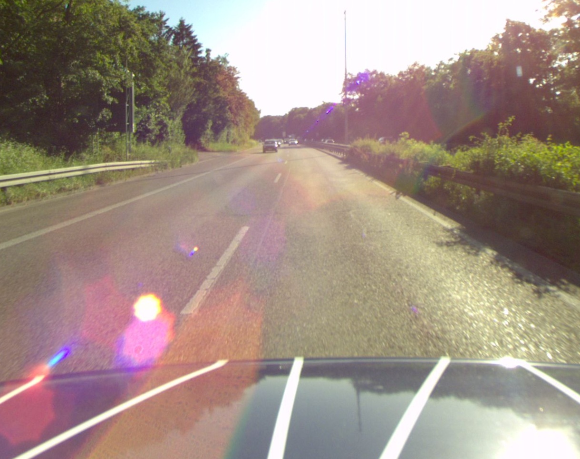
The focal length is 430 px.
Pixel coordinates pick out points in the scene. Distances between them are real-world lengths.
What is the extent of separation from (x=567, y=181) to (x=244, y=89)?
6442cm

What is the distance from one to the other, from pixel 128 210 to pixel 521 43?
1571 inches

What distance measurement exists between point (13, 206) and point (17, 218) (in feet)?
5.14

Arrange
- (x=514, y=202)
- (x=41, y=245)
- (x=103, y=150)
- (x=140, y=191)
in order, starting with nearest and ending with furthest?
(x=514, y=202)
(x=41, y=245)
(x=140, y=191)
(x=103, y=150)

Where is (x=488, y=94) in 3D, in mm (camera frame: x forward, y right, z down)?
(42517, 20586, -13790)

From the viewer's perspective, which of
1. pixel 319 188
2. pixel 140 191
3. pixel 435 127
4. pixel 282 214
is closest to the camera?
pixel 282 214

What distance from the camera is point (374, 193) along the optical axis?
12.6 meters

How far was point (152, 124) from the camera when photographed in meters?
32.5

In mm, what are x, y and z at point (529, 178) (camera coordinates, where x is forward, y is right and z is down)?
(6222, 3509, -752)

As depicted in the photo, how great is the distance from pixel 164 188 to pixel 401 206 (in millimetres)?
9362

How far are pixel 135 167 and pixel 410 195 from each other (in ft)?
46.1

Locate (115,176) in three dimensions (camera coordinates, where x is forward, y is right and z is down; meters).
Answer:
(18.15, -7.25, -2.26)

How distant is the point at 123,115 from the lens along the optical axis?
2322cm

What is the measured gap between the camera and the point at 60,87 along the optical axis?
2119 centimetres

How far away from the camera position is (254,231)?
816cm

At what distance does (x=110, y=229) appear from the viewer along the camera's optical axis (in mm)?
8839

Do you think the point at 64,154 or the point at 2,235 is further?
the point at 64,154

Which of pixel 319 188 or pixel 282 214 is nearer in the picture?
pixel 282 214

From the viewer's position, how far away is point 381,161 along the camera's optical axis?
18.6m

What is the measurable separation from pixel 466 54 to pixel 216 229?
5750cm

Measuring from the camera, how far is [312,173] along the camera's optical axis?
2012 centimetres

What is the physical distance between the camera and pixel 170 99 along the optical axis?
37.7 metres
